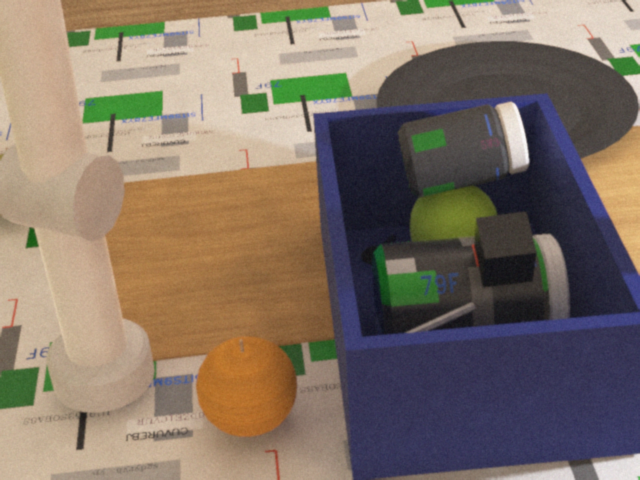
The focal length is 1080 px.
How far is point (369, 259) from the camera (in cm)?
93.5
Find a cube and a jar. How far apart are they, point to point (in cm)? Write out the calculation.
Cube: at (505, 249), depth: about 75.1 cm
Jar: at (463, 148), depth: about 83.9 cm
Offset across the image: about 7.9 cm
Depth offset = 83.9 - 75.1 = 8.8 cm
Straight-line distance = sqrt(offset across the image^2 + depth offset^2) = sqrt(7.9^2 + 8.8^2) = 11.8 cm
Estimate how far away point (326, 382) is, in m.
0.827
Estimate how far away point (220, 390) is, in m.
0.748
